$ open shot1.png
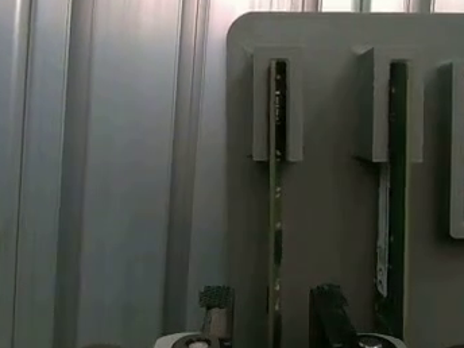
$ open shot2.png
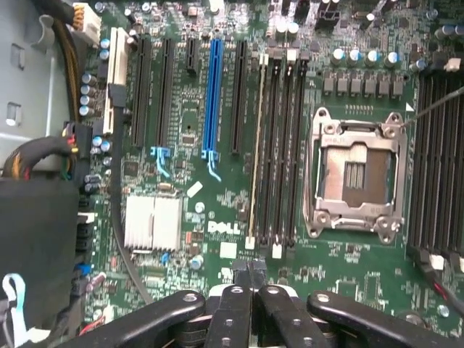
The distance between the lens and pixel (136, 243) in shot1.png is 19.5 centimetres.
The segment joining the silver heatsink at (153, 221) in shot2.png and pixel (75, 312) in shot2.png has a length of 9.7 centimetres.
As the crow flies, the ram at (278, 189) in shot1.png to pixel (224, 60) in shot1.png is 5.0 centimetres.
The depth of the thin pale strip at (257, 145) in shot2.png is 22.8 centimetres.
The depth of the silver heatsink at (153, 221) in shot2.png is 23.2 centimetres.
